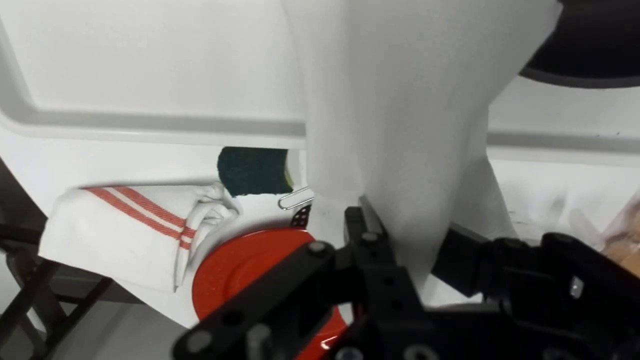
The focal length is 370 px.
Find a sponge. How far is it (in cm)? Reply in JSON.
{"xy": [253, 170], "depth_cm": 35.4}
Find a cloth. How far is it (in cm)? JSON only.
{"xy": [125, 232], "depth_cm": 37.9}
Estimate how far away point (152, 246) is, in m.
0.384
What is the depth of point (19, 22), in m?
0.297
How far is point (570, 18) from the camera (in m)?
0.258
